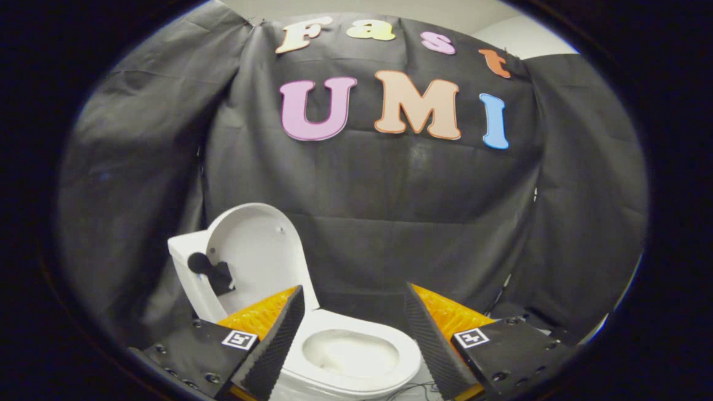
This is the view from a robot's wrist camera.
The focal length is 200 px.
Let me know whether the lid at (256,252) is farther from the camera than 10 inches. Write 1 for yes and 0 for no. 1
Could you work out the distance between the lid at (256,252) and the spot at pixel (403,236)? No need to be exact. Estimated: 22 inches.
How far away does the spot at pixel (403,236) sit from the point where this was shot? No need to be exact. That's 30 inches.
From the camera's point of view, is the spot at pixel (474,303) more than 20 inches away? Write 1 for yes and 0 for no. 1
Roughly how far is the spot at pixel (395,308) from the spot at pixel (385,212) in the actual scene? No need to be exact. 20 inches or so.
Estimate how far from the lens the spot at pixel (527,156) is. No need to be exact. I'd say 28 inches.
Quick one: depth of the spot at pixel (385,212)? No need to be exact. Roughly 30 inches.
